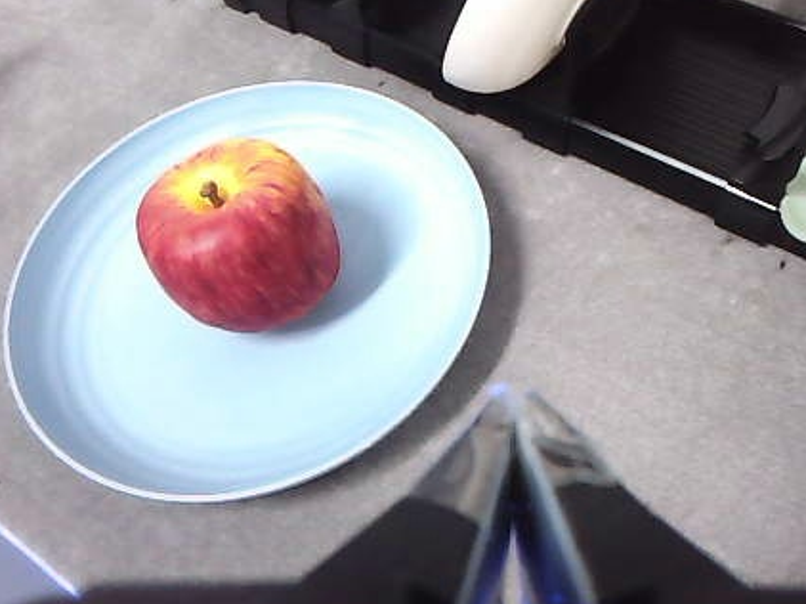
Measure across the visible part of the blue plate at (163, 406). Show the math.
Real size ≈ 19.7 cm
Opposite edges: (19, 405), (474, 178)
Size in the image = sqrt((474 - 19)^2 + (405 - 178)^2) = 508 px
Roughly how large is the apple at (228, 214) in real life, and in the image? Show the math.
Real size ≈ 7.3 cm
Opposite edges: (198, 153), (283, 324)
Size in the image = sqrt((283 - 198)^2 + (324 - 153)^2) = 191 px
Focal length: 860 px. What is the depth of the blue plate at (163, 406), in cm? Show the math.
Distance = focal length * real size / size in the image = 860 * 19.7 / 508 = 33.4 cm
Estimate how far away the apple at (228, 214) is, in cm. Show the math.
Distance = focal length * real size / size in the image = 860 * 7.3 / 191 = 32.9 cm
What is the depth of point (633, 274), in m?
0.36
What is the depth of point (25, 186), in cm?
41.9
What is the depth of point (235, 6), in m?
0.48
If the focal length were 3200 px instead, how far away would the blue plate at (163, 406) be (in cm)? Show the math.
Distance = focal length * real size / size in the image = 3200 * 19.7 / 508 = 124.1 cm
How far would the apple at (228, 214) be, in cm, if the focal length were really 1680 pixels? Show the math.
Distance = focal length * real size / size in the image = 1680 * 7.3 / 191 = 64.2 cm
